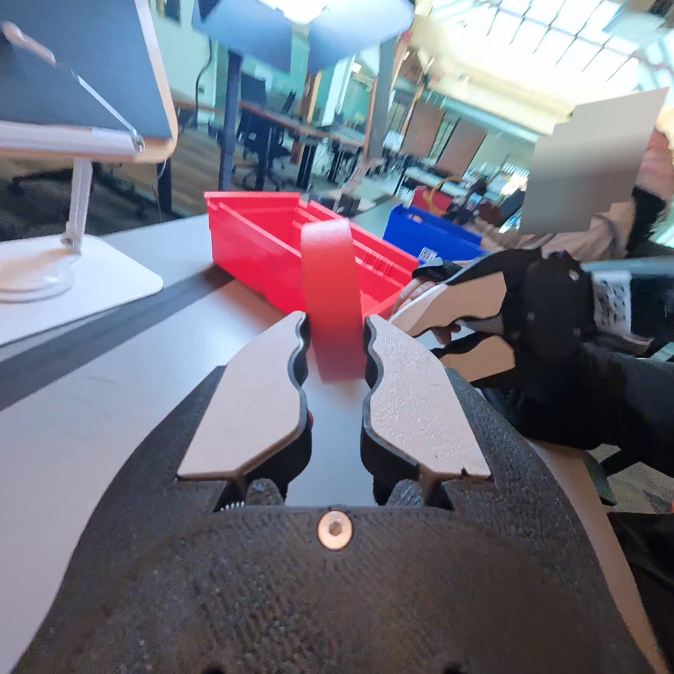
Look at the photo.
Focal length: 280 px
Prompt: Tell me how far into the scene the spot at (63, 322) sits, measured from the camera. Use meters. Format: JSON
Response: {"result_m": 0.287}

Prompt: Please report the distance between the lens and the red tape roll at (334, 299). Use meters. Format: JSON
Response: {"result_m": 0.130}

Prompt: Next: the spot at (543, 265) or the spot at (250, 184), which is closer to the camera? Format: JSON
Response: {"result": "spot at (543, 265)"}

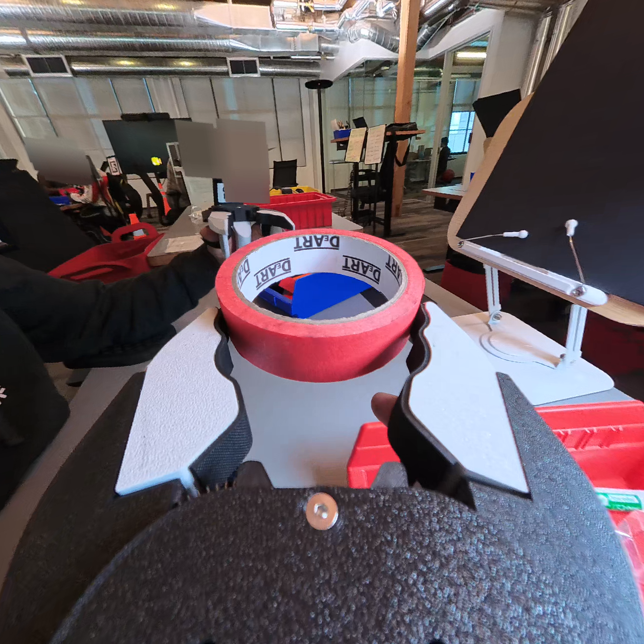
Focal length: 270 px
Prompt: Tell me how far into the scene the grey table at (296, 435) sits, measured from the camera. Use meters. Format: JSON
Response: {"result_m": 0.340}

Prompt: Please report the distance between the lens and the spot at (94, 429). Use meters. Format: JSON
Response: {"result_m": 0.068}

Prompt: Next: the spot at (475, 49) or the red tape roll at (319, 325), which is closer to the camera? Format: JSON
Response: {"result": "red tape roll at (319, 325)"}

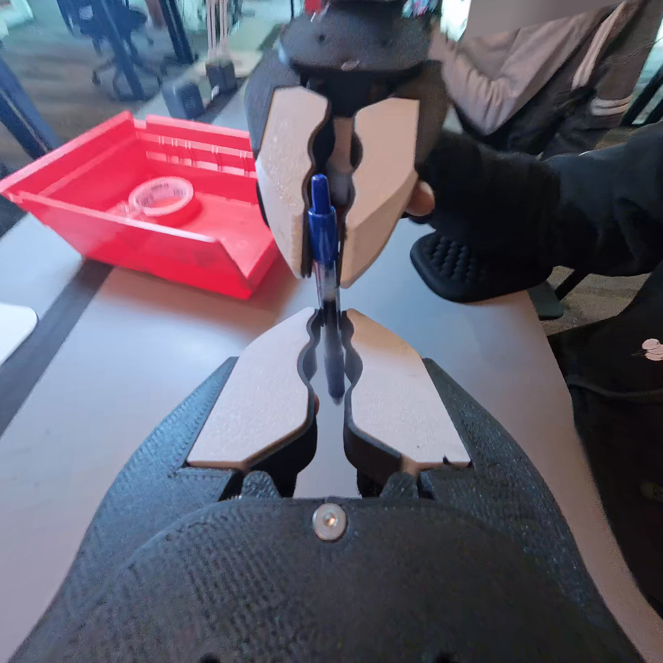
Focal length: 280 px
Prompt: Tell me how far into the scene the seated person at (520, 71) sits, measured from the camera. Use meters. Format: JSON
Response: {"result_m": 0.690}

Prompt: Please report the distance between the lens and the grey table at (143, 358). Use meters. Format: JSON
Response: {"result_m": 0.310}

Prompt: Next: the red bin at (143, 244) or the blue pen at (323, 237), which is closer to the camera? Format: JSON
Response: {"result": "blue pen"}

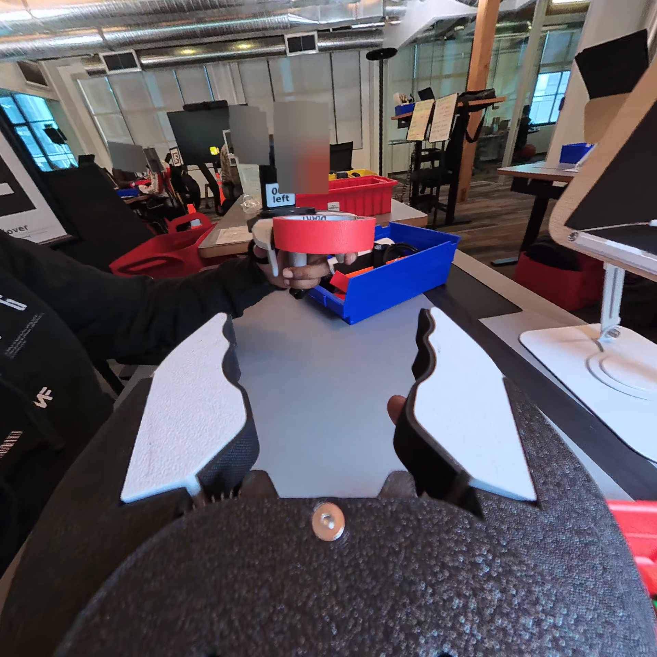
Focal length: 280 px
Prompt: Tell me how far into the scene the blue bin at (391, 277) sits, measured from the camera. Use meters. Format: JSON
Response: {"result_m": 0.504}

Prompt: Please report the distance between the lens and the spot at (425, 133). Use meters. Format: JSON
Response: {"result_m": 2.620}

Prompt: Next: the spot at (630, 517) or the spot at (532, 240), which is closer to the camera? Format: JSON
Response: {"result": "spot at (630, 517)"}

